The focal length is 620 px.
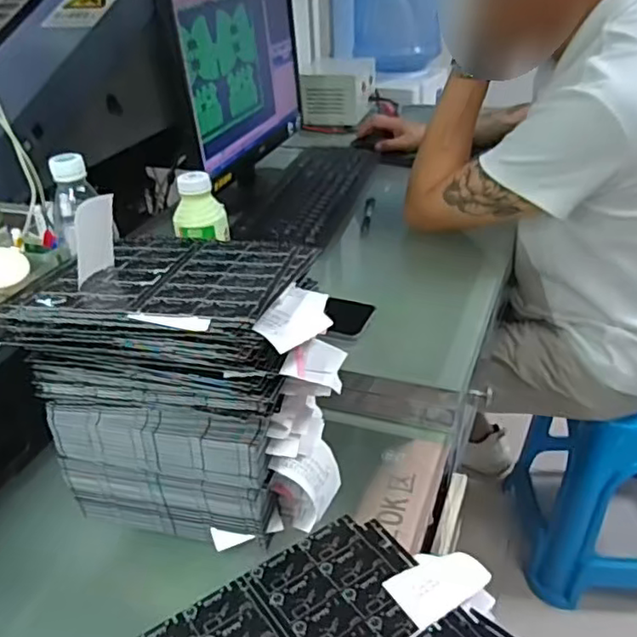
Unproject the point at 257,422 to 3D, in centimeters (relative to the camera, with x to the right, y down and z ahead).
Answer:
(-4.3, 7.5, 43.0)

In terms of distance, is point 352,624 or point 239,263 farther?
point 239,263

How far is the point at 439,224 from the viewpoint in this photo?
0.91 meters

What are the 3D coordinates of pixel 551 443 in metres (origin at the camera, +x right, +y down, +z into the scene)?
(0.534, 0.291, 1.408)

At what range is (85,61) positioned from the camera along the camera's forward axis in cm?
132.6

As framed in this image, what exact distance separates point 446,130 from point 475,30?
0.14 meters

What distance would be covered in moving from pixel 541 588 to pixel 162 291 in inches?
45.85

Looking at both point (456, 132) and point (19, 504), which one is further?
point (456, 132)

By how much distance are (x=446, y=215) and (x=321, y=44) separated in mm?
930

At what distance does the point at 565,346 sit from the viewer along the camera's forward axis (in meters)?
0.98

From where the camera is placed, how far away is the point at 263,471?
17.68 inches

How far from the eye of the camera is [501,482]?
148.5cm

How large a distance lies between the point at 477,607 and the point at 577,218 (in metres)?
0.65

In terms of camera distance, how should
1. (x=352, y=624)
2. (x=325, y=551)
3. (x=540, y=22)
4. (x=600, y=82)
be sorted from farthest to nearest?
(x=540, y=22)
(x=600, y=82)
(x=325, y=551)
(x=352, y=624)

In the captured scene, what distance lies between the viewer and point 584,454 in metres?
1.09

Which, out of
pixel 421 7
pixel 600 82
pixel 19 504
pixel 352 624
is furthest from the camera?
pixel 421 7

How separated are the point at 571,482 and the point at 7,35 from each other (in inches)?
60.36

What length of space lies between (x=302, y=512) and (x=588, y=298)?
2.051ft

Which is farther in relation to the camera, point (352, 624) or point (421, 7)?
point (421, 7)

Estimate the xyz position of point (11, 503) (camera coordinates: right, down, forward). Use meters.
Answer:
(-0.276, 0.167, 0.537)

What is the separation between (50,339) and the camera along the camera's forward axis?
0.41 metres

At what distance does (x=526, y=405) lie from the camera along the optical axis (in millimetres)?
1034

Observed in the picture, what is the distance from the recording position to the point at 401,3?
171.6 cm
